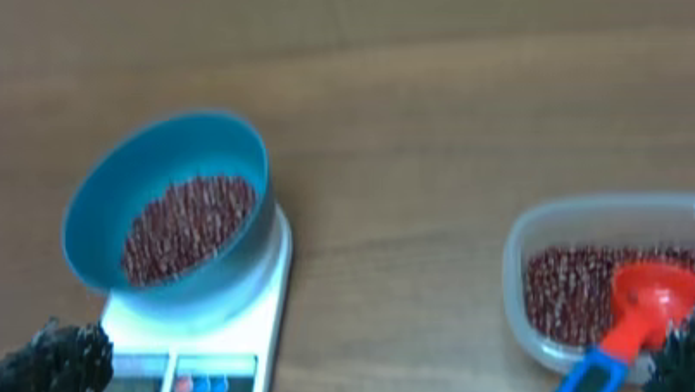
**how far to strafe and how far to raise or lower to aim at the scale at [188, 389]
A. 0.148 metres to the left; 0.262 metres down B. 0.148 metres to the right; 0.262 metres up C. 0.148 metres to the right; 0.262 metres down D. 0.148 metres to the left; 0.262 metres up**
A

**Does the red scoop at [659, 290] appear on the left or right relative to the tool tip?
A. left B. right**
B

**Compute the distance along the gripper's forward axis from the finger tips to the scale at [188, 389].
A. 0.232 metres B. 0.459 metres**
A

**How far forward is the bowl at [204, 144], measured from the fingertips along where the gripper points?
A. 0.765 metres B. 0.381 metres**
B

